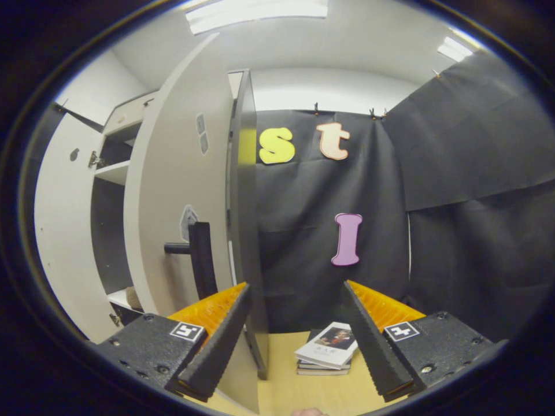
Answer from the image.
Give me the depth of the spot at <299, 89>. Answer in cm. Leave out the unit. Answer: 104.0
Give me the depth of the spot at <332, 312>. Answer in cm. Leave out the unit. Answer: 83.3
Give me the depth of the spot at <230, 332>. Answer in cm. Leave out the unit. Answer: 8.7
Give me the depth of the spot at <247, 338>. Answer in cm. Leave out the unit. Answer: 31.5
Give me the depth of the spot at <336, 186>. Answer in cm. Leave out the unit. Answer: 91.6
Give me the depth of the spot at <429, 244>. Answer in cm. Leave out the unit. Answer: 64.8
